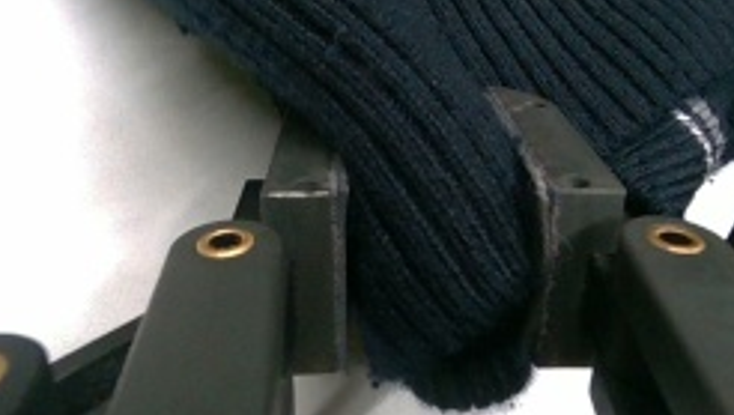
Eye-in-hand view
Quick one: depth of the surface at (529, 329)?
9.0 centimetres
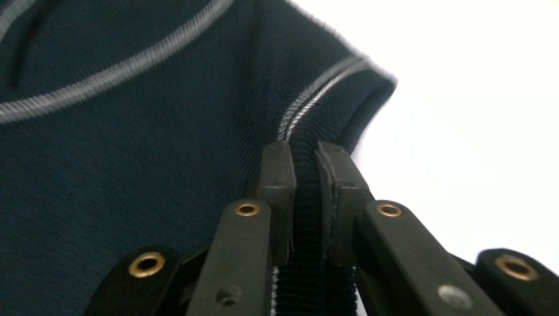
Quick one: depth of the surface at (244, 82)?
15.4 centimetres
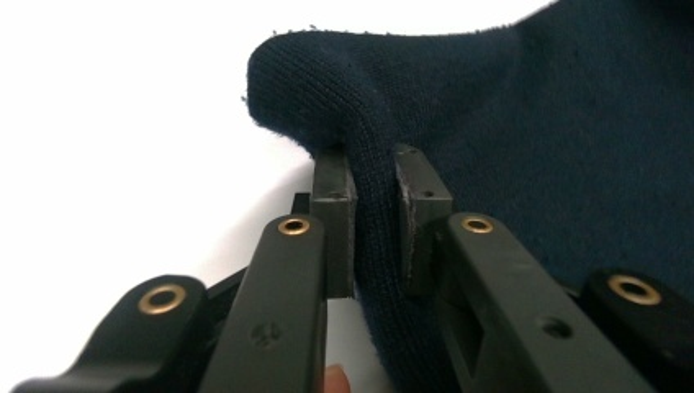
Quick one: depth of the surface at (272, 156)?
15.7 centimetres
